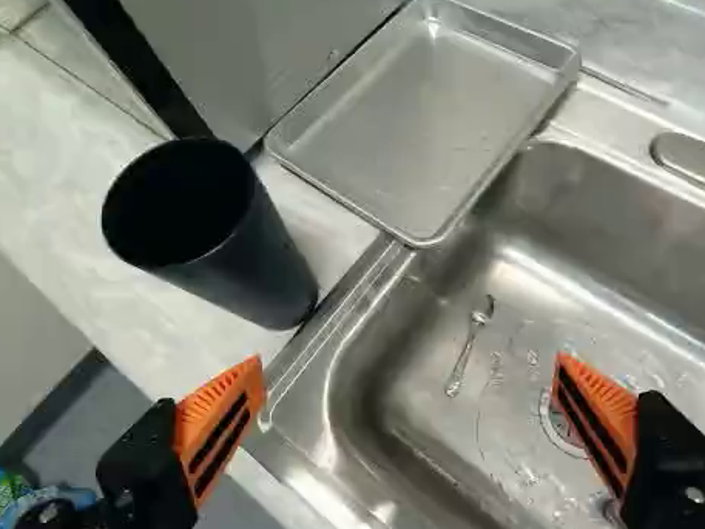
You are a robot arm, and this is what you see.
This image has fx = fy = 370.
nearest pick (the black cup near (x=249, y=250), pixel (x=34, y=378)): The black cup near (x=249, y=250)
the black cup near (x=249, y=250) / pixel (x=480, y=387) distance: 40.4 cm
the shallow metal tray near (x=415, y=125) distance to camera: 42.3 cm
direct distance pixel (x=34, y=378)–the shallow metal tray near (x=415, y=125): 129.2 cm
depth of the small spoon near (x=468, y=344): 51.2 cm
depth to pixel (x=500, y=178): 40.2 cm
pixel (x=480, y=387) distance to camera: 49.0 cm
